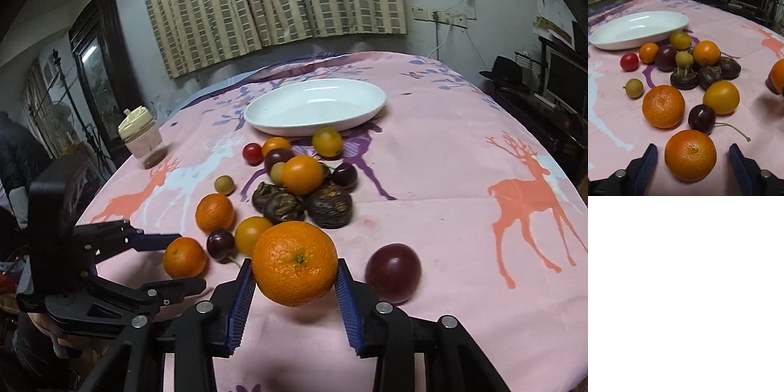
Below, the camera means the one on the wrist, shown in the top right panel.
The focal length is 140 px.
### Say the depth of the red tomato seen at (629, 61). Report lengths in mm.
roughly 190 mm

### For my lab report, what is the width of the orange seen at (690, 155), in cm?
roughly 4.0 cm

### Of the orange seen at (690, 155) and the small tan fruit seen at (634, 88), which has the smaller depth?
the orange

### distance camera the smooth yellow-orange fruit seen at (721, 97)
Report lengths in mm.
roughly 139 mm

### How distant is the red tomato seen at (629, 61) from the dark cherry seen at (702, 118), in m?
roughly 0.149 m

